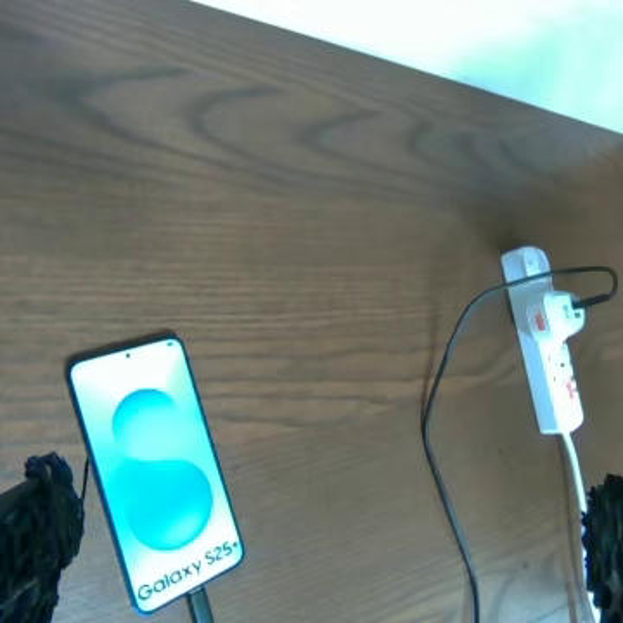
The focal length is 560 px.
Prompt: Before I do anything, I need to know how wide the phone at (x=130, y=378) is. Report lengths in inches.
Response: 2.9 in.

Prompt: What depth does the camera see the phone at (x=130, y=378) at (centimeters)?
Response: 35.2 cm.

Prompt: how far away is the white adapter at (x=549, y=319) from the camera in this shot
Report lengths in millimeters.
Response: 572 mm.

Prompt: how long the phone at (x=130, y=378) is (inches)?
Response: 6.3 in.

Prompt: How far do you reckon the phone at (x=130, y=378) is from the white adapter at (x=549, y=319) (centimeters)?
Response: 41.2 cm.

